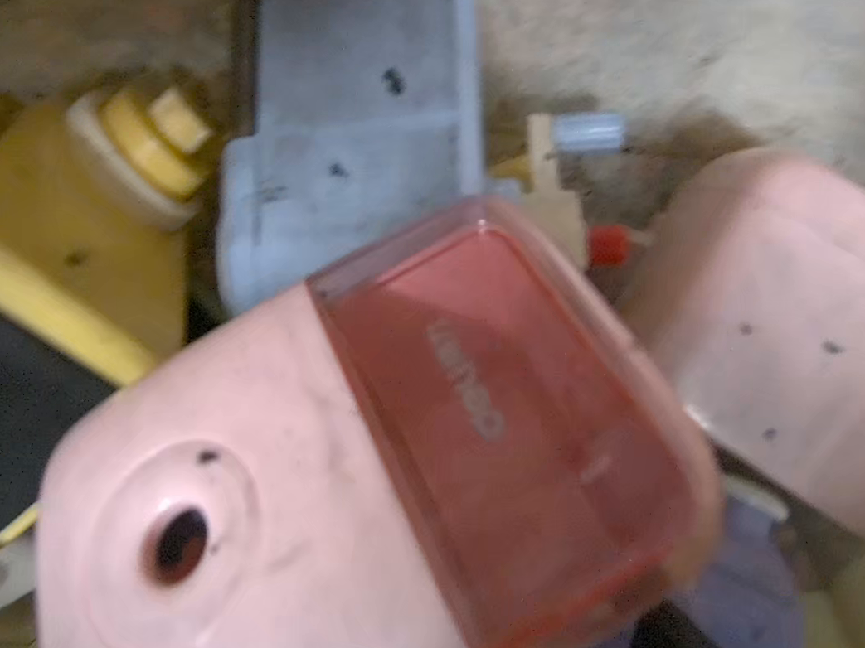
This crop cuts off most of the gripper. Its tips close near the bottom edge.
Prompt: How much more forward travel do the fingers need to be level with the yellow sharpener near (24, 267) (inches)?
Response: 0.7 inches

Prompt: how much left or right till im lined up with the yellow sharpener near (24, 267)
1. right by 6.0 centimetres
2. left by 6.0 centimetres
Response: 2.

